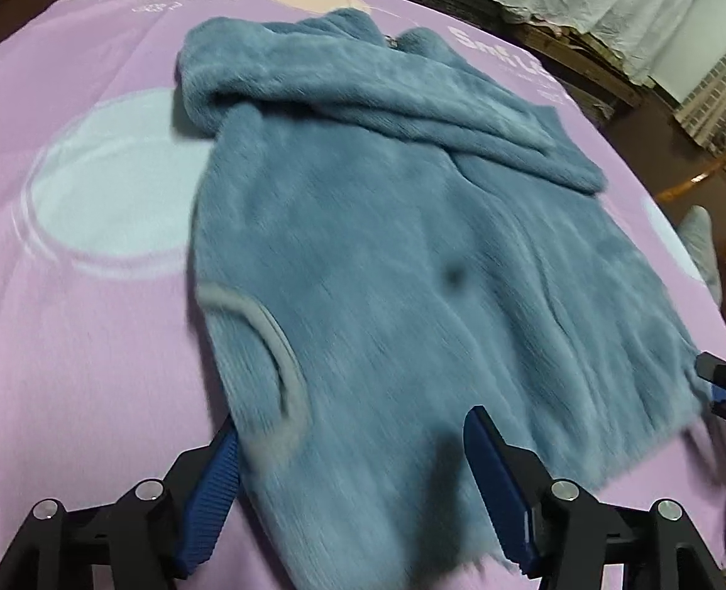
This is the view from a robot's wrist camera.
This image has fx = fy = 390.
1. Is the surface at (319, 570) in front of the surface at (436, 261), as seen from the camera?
yes
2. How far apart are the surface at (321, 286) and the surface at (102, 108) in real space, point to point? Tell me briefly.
Around 199 millimeters, point to point.
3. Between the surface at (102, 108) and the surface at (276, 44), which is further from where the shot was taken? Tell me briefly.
The surface at (276, 44) lies farther out.
